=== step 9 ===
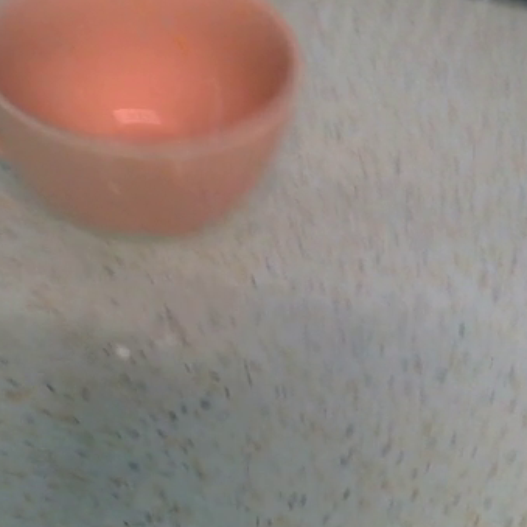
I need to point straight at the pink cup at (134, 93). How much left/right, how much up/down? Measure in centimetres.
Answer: Left by 5.7 cm; up by 1.0 cm
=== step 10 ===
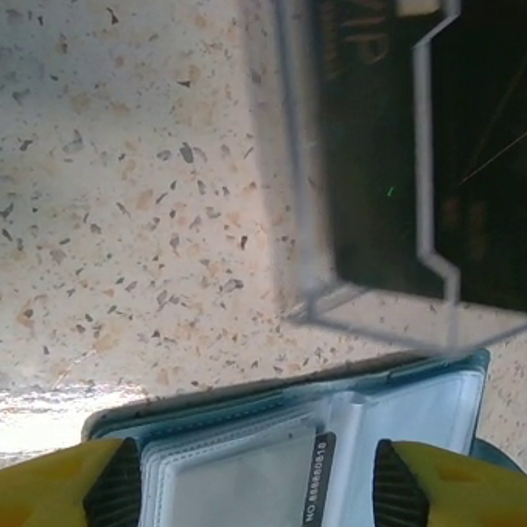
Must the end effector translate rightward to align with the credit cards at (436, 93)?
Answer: Yes
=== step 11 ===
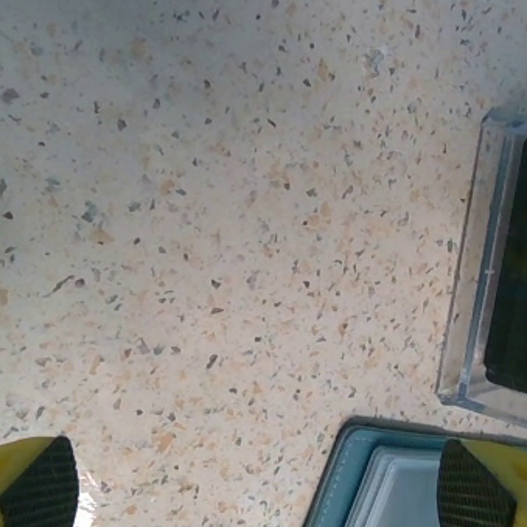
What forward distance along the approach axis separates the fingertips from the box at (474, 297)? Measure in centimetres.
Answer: 12.7 cm
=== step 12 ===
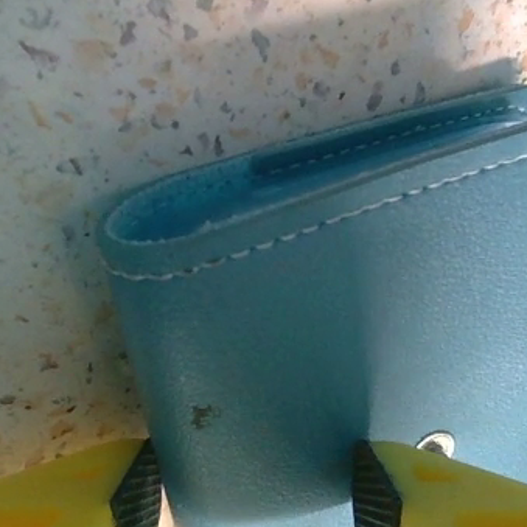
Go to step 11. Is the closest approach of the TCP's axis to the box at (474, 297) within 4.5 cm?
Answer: No
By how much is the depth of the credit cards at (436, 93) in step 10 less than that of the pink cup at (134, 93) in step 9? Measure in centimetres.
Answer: 14.1 cm
